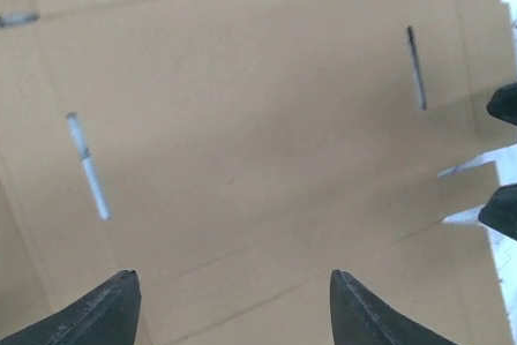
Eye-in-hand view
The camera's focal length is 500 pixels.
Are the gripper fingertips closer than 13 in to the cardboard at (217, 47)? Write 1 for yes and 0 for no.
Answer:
1
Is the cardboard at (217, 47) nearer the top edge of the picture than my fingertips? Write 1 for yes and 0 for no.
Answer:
1
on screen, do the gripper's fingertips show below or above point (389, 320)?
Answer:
above
